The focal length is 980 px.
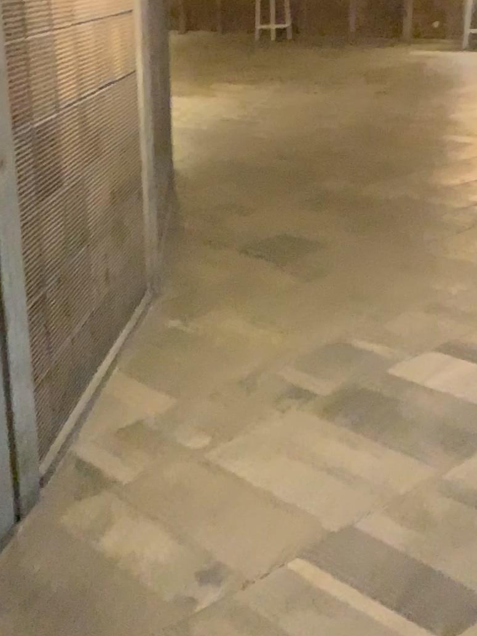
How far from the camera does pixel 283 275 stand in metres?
4.79

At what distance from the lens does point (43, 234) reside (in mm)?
2954

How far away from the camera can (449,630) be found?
2.35 m

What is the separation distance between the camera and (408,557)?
2.62 metres

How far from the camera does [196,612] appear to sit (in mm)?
2405

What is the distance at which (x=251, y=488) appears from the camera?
2.95 meters

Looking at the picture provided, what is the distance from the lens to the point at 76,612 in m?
2.40

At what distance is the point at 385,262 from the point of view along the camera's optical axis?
16.3 ft

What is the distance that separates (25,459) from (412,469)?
1.15 metres

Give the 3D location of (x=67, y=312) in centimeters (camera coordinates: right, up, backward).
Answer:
(-56, 2, -322)

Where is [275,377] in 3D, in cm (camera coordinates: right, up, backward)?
(13, -22, -370)

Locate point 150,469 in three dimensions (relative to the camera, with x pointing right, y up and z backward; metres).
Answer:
(-0.27, -0.46, -3.05)

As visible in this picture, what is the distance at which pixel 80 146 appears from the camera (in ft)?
10.9
